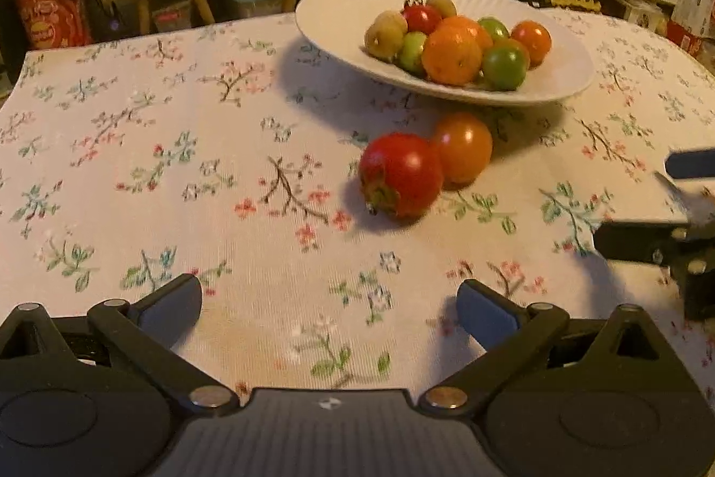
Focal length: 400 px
[INFO] closer one (the red tomato @ x=399, y=166, the floral cloth @ x=137, y=163): the red tomato
[INFO] camera range to the wide white plate: 27.4 cm
[INFO] the orange @ x=453, y=54 camera distance: 21.2 cm
[INFO] the floral cloth @ x=137, y=163 distance from the orange @ x=453, y=54: 18.9 cm
